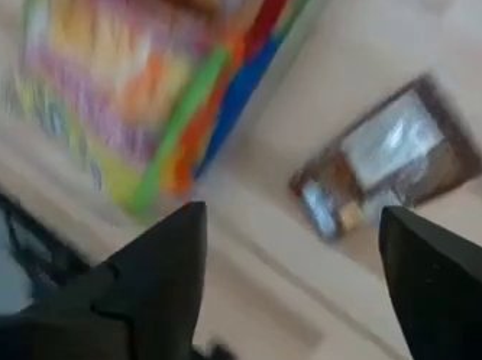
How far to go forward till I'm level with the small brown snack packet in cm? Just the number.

21

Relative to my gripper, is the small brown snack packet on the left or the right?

right

